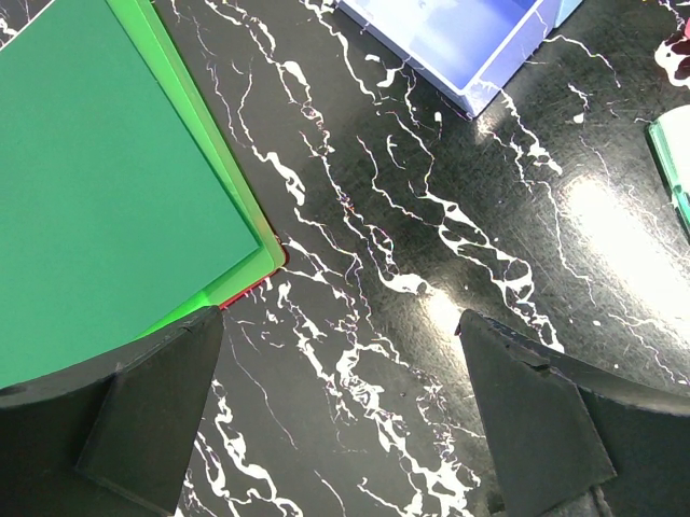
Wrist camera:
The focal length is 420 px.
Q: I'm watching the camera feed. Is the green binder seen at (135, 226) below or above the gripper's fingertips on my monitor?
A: Above
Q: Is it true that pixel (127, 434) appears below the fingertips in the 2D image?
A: Yes
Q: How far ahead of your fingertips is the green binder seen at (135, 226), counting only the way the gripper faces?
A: 179 mm
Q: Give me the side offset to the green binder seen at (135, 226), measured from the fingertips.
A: Left: 185 mm
